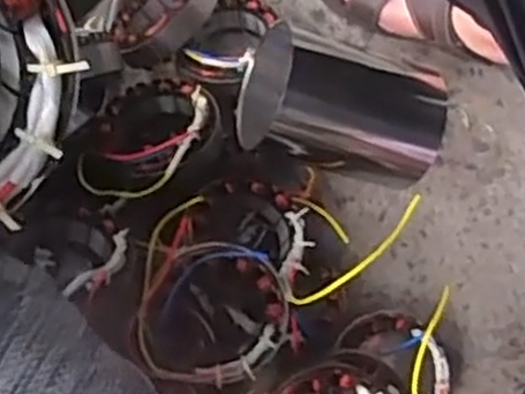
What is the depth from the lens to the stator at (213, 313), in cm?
72.2
